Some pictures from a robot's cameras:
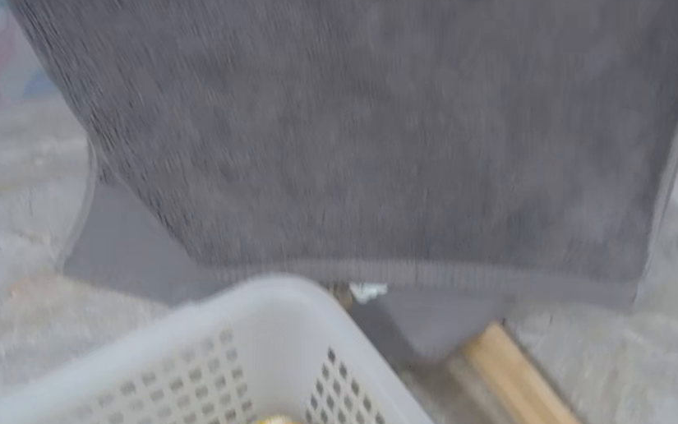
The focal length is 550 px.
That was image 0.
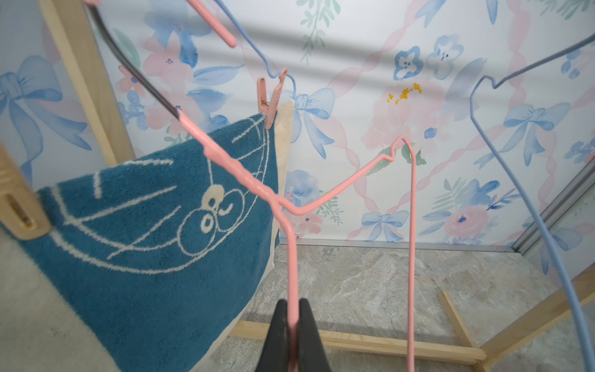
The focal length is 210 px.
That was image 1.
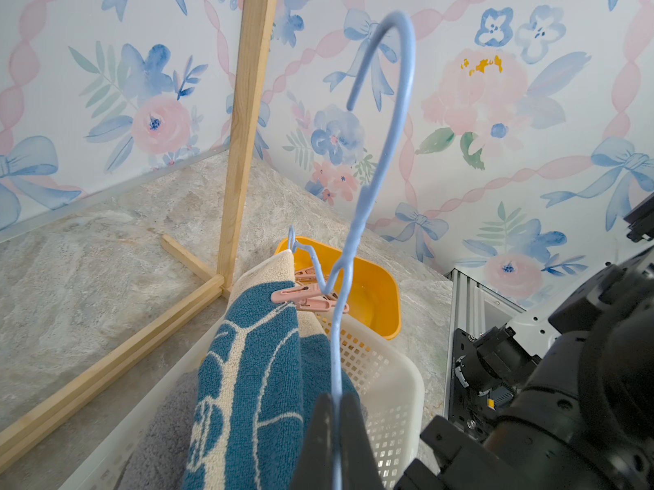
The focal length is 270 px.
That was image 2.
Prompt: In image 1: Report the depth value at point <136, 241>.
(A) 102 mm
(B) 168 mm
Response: B

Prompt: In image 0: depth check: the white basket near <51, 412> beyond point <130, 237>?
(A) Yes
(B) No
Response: B

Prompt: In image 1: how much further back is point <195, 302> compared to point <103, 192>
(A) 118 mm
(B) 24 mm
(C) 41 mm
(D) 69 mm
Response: A

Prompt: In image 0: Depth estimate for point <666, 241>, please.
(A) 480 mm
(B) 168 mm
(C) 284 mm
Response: A

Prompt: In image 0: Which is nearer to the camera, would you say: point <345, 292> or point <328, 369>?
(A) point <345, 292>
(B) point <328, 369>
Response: B

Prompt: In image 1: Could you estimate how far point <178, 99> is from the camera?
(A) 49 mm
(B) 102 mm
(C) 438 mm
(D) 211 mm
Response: C

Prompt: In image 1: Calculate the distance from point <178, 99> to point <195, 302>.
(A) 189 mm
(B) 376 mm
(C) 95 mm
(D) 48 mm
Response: B

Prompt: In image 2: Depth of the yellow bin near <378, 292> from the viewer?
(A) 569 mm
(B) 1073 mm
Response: A

